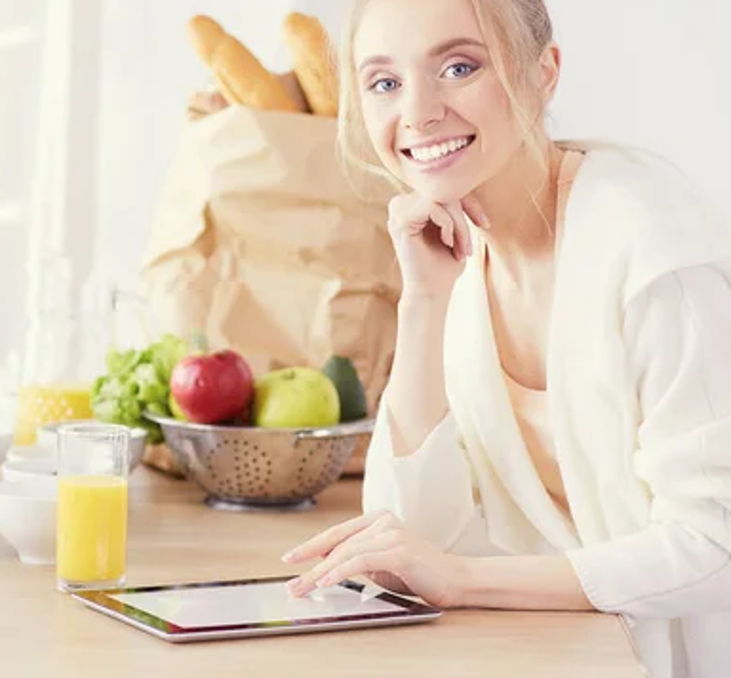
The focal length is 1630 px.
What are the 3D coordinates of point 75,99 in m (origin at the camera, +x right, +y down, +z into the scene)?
(-0.63, -0.52, 3.53)

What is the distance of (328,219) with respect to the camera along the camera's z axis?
6.80 feet

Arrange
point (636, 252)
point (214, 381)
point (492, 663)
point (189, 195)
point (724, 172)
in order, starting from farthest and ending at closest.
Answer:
point (724, 172), point (189, 195), point (214, 381), point (636, 252), point (492, 663)

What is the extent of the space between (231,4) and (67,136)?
0.50 m

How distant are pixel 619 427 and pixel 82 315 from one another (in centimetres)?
80

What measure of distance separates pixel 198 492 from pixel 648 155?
663 millimetres

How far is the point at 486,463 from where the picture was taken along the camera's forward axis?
67.8 inches

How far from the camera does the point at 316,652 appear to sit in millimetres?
1241

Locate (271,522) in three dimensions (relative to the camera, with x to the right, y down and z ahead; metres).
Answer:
(-0.10, 0.20, 1.74)

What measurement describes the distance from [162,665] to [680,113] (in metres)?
2.10

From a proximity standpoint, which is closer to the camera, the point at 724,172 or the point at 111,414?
the point at 111,414

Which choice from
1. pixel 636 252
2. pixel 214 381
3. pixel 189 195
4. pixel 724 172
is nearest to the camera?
pixel 636 252

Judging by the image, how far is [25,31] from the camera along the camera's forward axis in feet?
12.1

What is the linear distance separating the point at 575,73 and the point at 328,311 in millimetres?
1192

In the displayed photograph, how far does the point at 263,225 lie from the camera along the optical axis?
2.07 m

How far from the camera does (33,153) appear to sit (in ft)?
12.3

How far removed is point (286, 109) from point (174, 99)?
136cm

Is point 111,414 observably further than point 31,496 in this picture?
Yes

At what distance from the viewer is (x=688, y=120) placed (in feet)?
9.97

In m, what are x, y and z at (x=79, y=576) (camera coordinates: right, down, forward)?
(-0.25, 0.21, 1.41)

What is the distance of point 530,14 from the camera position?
1.61 m

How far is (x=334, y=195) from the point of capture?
2.07 meters

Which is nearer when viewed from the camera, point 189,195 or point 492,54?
point 492,54
